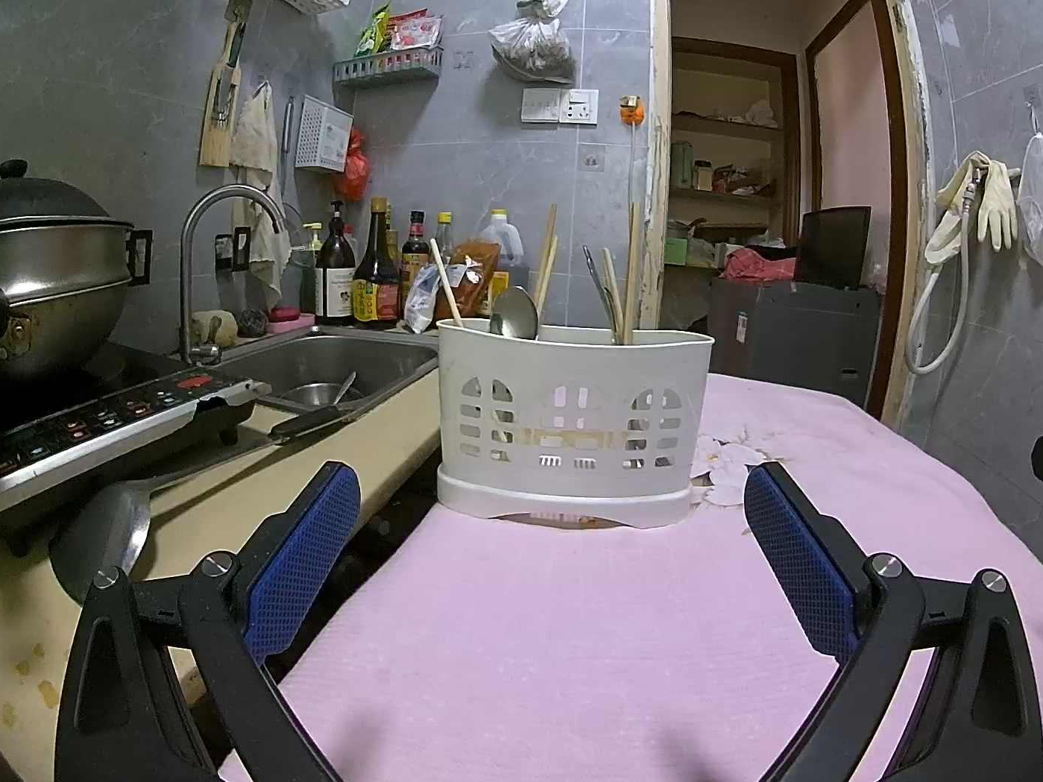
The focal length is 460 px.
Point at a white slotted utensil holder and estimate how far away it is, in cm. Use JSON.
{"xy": [573, 422], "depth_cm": 28.1}
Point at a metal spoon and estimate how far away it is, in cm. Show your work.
Location: (516, 314)
Endpoints: (492, 309), (538, 315)
Size in pixels = √((538 − 492)² + (315 − 309)²) = 46 px
True size ≈ 3.4 cm
Distance from the camera = focal length × true size / size in pixels = 460 × 3.4 / 46 = 34.0 cm
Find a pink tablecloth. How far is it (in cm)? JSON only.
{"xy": [583, 638], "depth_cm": 18.6}
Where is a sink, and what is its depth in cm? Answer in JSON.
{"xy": [337, 366], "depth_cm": 82.3}
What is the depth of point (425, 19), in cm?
89.7
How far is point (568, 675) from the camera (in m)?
0.161
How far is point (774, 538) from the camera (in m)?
0.085
